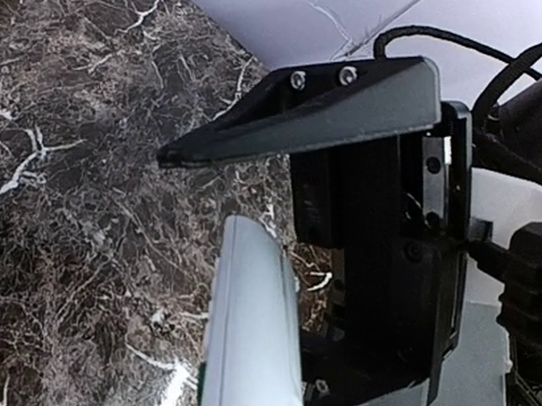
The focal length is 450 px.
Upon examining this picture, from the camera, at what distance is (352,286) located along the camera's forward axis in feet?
0.575

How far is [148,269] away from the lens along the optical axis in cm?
36.9

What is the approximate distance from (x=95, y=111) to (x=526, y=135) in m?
0.369

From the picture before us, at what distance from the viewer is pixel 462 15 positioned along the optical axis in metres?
0.628

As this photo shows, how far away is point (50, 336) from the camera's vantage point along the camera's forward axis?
0.283 meters

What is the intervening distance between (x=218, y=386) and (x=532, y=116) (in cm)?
17.7

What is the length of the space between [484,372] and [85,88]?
766 millimetres

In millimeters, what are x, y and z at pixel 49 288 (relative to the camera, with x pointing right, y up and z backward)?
(-162, -61, -299)

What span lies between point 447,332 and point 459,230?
0.130ft

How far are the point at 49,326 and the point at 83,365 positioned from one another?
1.48 inches

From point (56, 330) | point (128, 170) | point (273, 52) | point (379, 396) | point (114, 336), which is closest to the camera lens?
point (379, 396)

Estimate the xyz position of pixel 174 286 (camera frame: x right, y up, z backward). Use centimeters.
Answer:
(-8.3, -7.2, -37.8)

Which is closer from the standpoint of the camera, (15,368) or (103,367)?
(15,368)

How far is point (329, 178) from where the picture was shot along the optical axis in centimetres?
16.9

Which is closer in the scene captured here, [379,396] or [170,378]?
[379,396]

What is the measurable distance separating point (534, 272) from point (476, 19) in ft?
2.130

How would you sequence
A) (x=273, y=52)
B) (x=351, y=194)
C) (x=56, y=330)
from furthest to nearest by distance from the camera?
(x=273, y=52) > (x=56, y=330) > (x=351, y=194)

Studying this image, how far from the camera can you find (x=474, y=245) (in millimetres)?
156

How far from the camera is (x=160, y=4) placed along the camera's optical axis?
575 millimetres

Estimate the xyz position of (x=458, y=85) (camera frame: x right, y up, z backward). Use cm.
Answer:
(31.0, 19.7, -69.2)

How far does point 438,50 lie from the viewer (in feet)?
2.174

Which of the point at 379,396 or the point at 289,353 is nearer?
the point at 289,353

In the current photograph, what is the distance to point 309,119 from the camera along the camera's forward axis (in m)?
0.113
